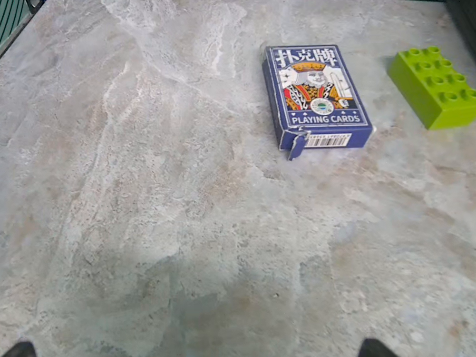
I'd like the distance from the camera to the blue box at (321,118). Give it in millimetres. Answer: 223
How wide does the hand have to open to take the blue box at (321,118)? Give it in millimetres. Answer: 64
